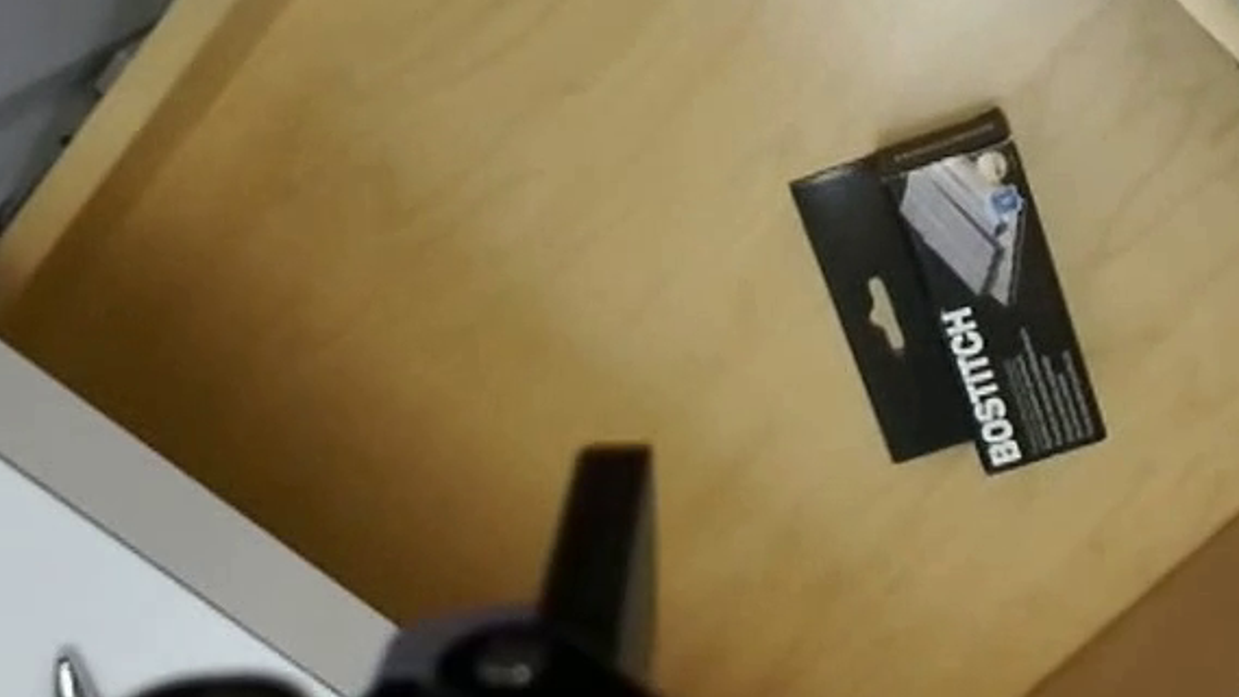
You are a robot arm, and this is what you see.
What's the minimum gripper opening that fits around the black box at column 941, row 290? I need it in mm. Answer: Looks like 75 mm.
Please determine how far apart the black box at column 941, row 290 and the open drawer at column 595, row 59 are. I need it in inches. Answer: Looks like 5 in.
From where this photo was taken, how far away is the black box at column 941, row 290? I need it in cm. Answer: That's 51 cm.
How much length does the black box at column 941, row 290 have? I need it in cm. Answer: My estimate is 12 cm.
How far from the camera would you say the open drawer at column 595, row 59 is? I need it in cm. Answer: I'd estimate 50 cm.
